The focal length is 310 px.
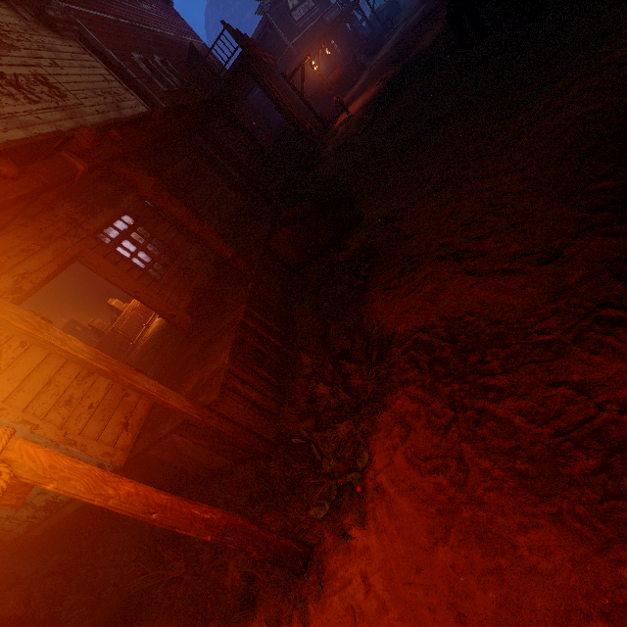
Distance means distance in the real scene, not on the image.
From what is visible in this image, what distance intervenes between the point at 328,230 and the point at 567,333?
4.61 metres

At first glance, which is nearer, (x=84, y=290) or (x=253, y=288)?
(x=253, y=288)

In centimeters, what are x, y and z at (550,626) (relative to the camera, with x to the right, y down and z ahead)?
(111, 146, 147)

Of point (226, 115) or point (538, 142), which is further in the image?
point (226, 115)

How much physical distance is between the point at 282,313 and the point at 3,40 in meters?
8.69

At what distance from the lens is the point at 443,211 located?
167 inches

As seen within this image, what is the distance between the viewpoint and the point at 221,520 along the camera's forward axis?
7.00 ft

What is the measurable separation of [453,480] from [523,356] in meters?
1.03

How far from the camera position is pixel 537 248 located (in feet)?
9.20

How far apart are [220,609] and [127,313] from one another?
10.7m

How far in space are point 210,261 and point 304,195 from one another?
434 cm

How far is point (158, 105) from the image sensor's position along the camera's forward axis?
37.0ft

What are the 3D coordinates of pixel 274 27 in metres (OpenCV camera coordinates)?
(-3.01, -22.25, 24.42)

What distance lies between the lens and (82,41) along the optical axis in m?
10.3

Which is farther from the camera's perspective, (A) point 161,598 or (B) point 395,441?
(A) point 161,598

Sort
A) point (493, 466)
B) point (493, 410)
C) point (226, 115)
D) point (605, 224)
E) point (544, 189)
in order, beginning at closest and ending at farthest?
point (493, 466)
point (493, 410)
point (605, 224)
point (544, 189)
point (226, 115)

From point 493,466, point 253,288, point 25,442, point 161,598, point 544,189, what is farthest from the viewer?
point 253,288

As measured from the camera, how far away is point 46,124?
252 inches

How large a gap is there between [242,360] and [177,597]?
8.49 feet

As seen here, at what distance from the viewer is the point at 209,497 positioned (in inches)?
150

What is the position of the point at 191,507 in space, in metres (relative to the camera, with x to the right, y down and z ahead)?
(-0.79, 1.27, 2.04)

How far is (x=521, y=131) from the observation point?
13.4 ft

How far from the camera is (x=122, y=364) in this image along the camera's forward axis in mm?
2844
